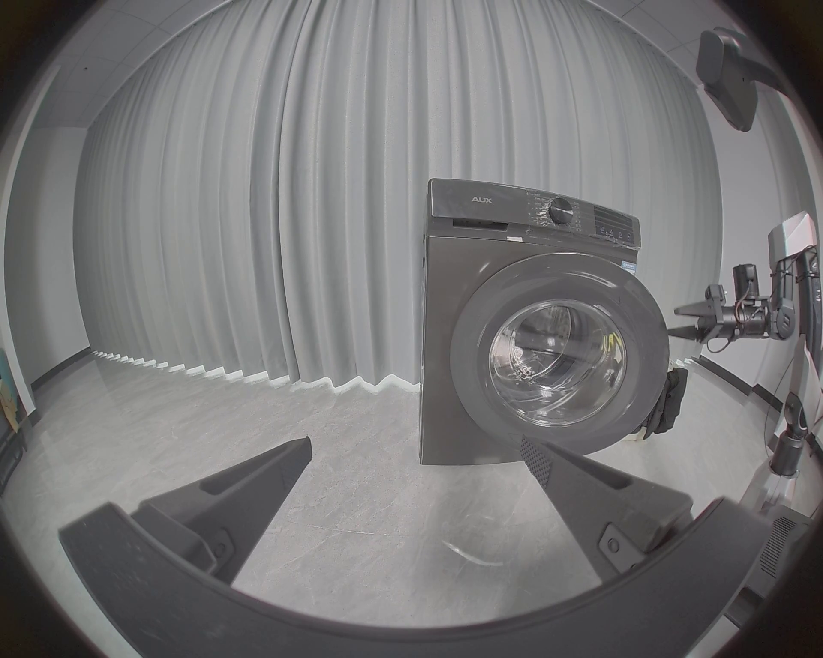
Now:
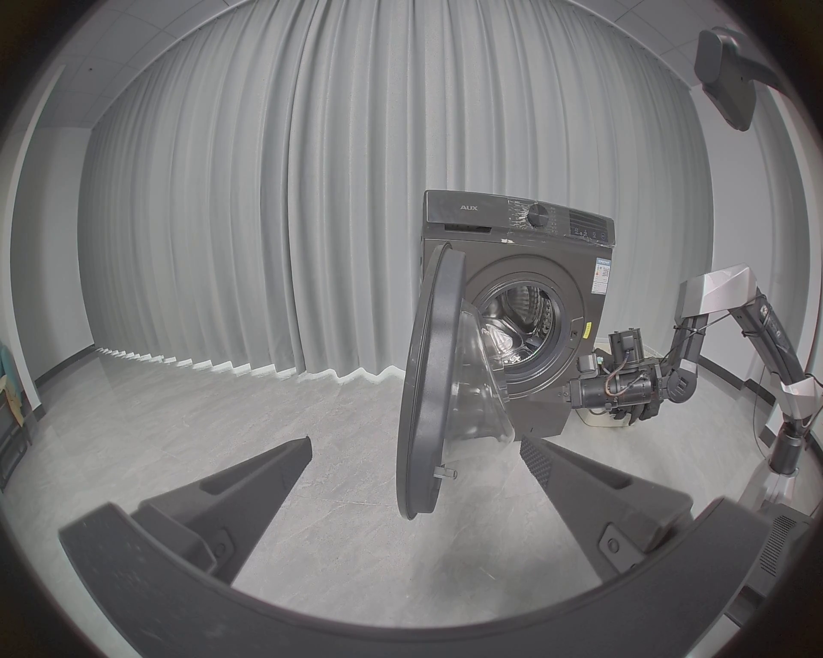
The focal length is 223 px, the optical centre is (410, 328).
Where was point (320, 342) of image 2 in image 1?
[315, 348]
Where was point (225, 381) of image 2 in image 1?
[216, 389]
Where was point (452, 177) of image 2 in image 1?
[458, 171]
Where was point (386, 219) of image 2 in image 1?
[385, 216]
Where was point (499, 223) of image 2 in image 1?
[517, 219]
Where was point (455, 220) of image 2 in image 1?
[465, 214]
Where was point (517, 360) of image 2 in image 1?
[528, 371]
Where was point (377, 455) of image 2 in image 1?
[375, 477]
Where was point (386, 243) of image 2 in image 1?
[385, 242]
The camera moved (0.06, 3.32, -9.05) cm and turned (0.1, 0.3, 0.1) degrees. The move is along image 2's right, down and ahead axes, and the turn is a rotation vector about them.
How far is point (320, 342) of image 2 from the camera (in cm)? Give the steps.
Same point in image 1: (315, 348)
Lens distortion: small
With the camera's turn undone = (315, 348) rotated by (-0.1, -0.3, -0.1) degrees = (314, 349)
Shift in y = 349 − 342 = 7 px, too small to triangulate
Depth ≈ 121.0 cm
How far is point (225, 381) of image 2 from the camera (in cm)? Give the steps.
Same point in image 1: (216, 389)
Lens distortion: too large to triangulate
Depth ≈ 111.4 cm
